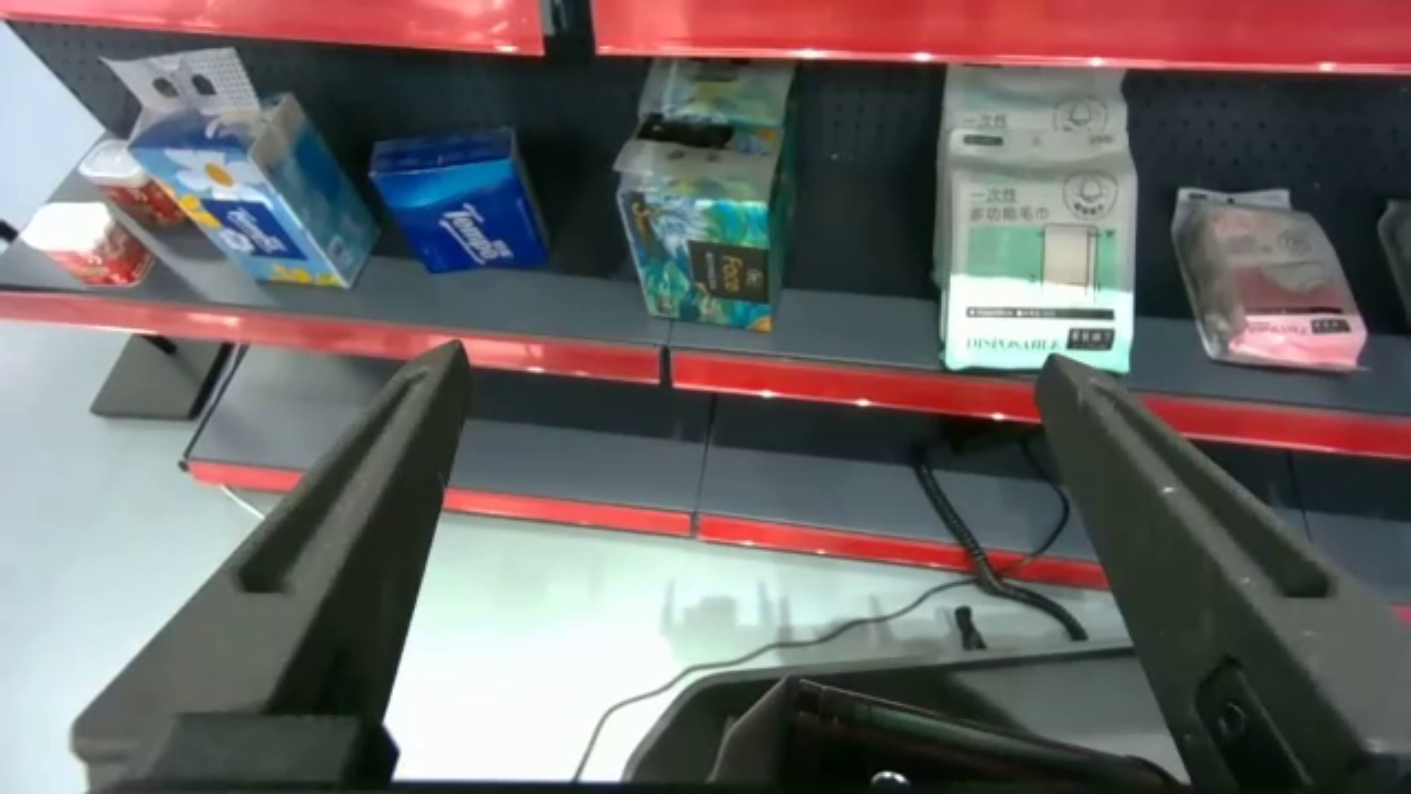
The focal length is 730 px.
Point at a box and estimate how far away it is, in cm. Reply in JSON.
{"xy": [448, 177], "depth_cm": 70.9}
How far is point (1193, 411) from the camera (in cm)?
70.8
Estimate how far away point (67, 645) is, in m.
1.29
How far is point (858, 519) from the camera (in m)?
1.05
